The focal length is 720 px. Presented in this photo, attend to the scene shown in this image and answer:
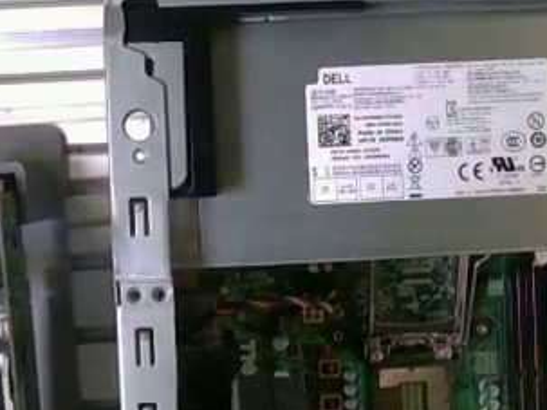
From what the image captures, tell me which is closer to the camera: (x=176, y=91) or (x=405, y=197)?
(x=176, y=91)

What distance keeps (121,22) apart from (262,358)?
21.5cm

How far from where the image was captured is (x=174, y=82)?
205 mm

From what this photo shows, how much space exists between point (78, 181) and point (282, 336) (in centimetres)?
13.3

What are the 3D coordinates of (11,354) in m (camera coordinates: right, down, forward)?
(-0.110, 0.063, 0.294)

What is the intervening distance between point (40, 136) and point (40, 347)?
4.39 inches

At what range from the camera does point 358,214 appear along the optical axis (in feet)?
0.742

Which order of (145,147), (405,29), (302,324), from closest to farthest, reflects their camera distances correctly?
(145,147) → (405,29) → (302,324)

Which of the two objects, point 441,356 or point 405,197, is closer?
point 405,197

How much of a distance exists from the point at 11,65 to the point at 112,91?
0.625 ft

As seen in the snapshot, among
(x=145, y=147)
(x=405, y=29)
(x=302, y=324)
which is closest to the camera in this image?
(x=145, y=147)

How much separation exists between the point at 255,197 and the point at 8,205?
0.137 metres

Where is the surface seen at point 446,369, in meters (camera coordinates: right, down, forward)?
(0.089, 0.085, 0.380)

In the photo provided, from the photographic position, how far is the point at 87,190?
1.220 ft

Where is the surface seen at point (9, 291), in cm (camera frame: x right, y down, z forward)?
(-11.1, 3.7, 29.4)

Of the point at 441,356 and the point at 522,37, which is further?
the point at 441,356

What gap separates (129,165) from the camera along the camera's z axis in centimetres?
20.4

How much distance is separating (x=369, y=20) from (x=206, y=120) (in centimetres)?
6.1

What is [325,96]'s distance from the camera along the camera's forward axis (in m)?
0.223

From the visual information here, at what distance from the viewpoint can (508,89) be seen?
228mm

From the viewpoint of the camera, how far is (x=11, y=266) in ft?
0.988

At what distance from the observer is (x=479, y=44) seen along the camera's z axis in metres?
0.227

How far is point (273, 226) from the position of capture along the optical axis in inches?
8.81
